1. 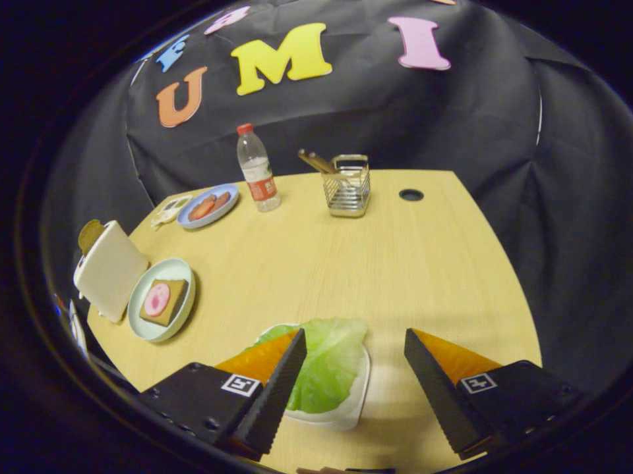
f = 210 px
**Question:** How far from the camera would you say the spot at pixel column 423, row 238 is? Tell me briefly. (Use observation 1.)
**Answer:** Around 12.6 inches.

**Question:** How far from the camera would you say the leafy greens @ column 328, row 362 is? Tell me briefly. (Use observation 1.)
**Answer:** About 6.9 inches from the camera.

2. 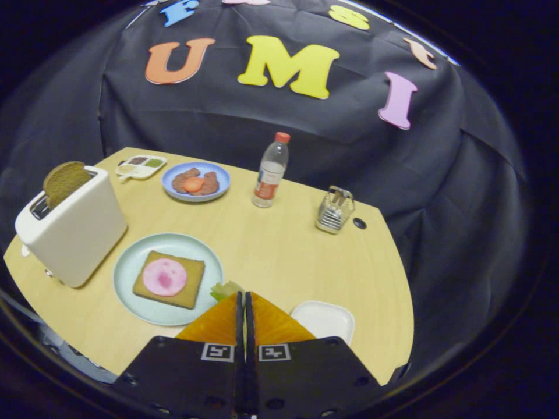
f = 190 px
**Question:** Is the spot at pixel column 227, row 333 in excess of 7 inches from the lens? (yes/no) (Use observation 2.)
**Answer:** no

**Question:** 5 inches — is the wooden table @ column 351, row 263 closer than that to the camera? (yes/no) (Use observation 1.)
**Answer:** no

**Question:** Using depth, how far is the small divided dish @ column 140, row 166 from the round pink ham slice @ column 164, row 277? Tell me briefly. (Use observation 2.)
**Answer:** approx 19.1 inches

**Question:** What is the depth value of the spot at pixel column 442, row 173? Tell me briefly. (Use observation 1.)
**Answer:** It's 19.2 inches away.

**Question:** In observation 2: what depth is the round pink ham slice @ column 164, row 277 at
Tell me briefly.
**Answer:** Estimated at 9.5 inches.

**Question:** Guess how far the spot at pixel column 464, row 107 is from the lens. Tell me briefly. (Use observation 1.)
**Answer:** Its depth is about 16.1 inches.

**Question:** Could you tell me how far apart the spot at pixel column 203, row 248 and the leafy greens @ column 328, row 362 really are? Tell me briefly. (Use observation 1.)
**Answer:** About 14.9 inches, straight-line.

